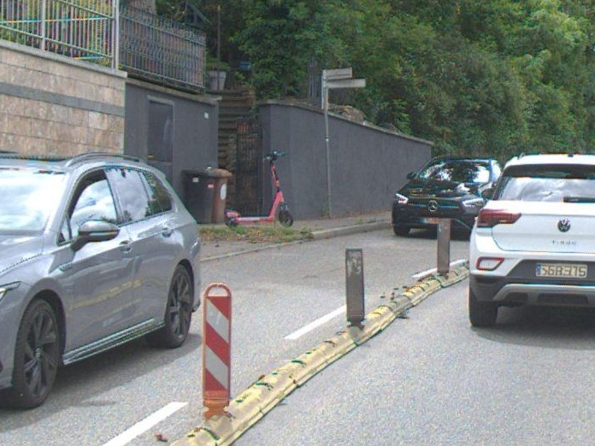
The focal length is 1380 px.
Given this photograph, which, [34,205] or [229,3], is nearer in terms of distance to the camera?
[34,205]

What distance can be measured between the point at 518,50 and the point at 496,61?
8176 mm

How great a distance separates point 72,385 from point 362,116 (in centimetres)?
2493

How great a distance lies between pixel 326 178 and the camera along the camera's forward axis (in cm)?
2831

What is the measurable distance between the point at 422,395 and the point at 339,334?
238cm

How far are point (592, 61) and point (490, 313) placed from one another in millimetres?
53103

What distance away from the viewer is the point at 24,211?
10865 millimetres

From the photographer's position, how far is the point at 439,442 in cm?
754

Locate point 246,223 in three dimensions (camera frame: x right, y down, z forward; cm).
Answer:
(-84, 1, 2368)

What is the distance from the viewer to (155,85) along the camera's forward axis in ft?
79.9

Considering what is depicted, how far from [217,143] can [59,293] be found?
56.9ft

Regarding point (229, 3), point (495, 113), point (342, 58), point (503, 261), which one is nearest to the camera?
point (503, 261)

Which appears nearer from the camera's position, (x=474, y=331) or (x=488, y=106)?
(x=474, y=331)

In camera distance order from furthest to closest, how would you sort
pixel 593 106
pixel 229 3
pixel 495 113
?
pixel 593 106
pixel 495 113
pixel 229 3

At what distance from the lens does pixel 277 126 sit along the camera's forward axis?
26.8 meters

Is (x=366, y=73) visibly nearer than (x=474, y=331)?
No

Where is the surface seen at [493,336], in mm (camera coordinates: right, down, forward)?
(1703, 949, 11992)

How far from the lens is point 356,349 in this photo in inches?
434

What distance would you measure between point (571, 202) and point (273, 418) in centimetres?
443

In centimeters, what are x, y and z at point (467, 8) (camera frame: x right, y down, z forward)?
(580, -701, 4701)

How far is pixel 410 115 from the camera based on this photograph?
3599cm

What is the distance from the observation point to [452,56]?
38903mm

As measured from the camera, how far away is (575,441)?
297 inches
